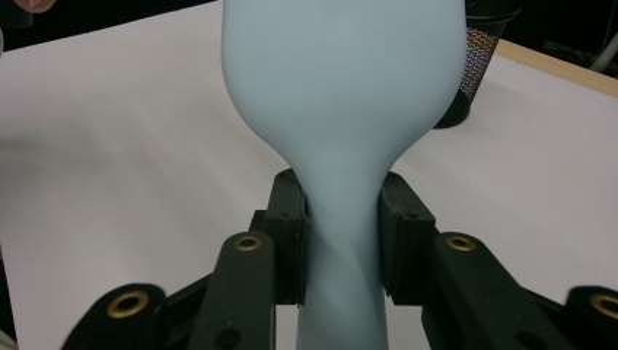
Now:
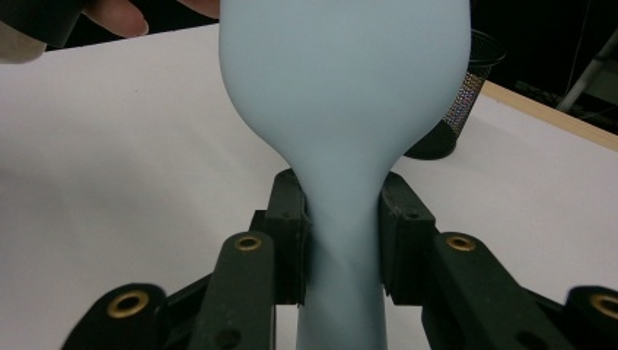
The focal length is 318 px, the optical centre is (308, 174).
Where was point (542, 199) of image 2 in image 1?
[564, 164]
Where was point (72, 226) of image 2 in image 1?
[84, 210]
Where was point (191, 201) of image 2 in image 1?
[197, 181]
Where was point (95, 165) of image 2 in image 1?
[104, 150]
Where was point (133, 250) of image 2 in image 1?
[142, 230]
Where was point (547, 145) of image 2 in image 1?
[572, 107]
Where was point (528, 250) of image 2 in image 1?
[546, 218]
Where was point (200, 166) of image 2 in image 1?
[205, 147]
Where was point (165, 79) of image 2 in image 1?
[169, 61]
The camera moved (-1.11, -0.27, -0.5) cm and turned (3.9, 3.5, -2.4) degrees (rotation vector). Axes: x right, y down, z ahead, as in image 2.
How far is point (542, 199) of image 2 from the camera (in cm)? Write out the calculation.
Same point in image 1: (564, 164)
Lens distortion: small
With the camera's turn undone = (564, 164) rotated by (-3.9, -3.5, 2.4) degrees = (533, 195)
Parallax in x = 533 − 542 = -9 px, too small to triangulate
Estimated depth ≈ 26.9 cm
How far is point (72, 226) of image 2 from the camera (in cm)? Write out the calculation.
Same point in image 1: (84, 210)
Lens distortion: small
With the camera's turn undone = (84, 210) rotated by (-3.9, -3.5, 2.4) degrees = (49, 224)
Parallax in x = 49 − 72 = -23 px
Pixels from centre = 49 − 308 = -259 px
Depth = (focal length × move right − pixels from centre × move ahead) ÷ parallax = (318 × (-1.11) − (-259) × (-0.5)) ÷ (-23) = (-352.98 − 129.5) ÷ (-23) = -482.48 ÷ (-23) = 21.0 cm
